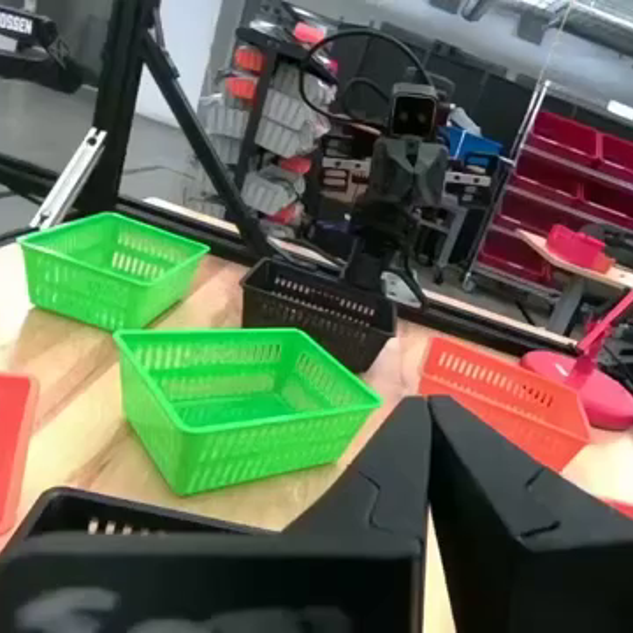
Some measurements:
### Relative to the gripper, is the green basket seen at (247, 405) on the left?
yes

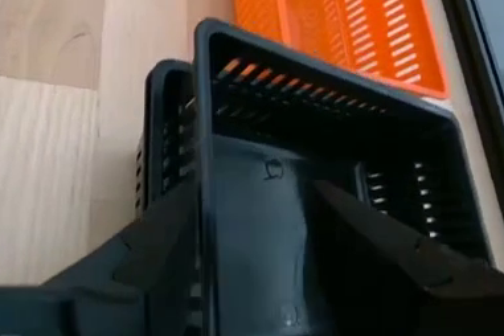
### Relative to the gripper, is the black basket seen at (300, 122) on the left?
no

